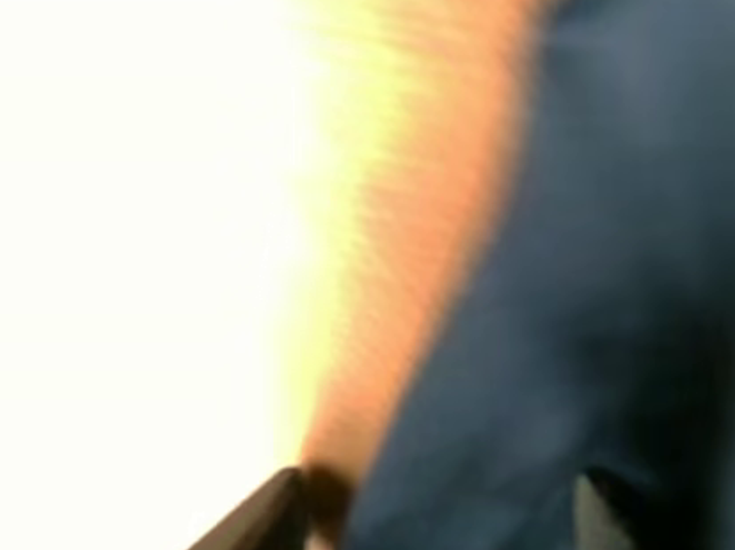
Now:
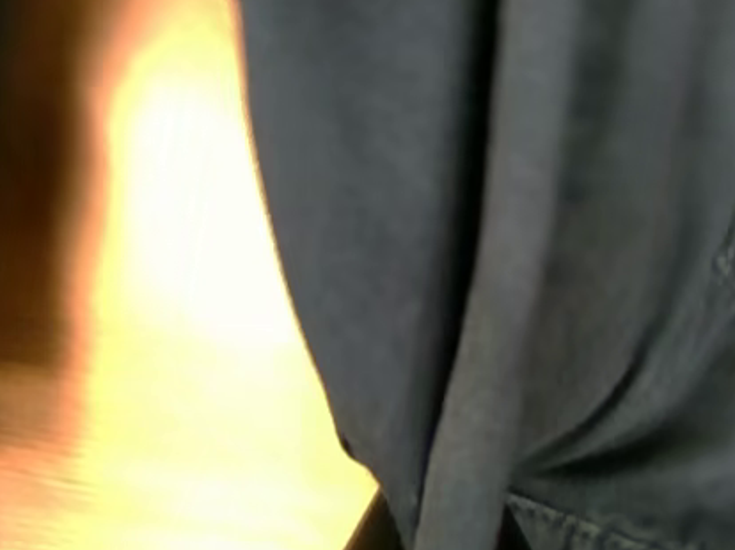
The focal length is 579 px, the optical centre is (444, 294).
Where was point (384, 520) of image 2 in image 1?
on the gripper
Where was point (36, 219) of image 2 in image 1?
out of view
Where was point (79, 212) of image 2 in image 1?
out of view
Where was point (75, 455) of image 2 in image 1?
out of view
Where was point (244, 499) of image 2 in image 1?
out of view
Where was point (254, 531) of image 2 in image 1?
out of view
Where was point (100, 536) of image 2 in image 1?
out of view
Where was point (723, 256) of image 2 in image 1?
out of view
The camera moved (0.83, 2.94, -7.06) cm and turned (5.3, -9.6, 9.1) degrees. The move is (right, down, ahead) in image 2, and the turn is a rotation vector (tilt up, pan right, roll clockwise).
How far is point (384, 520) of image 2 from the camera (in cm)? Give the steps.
Same point in image 1: it moves with the camera, so can't triangulate
Depth ~ 7.4 cm
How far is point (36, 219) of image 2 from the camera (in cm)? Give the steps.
Same point in image 1: out of view, so can't triangulate
Depth ~ 19.0 cm
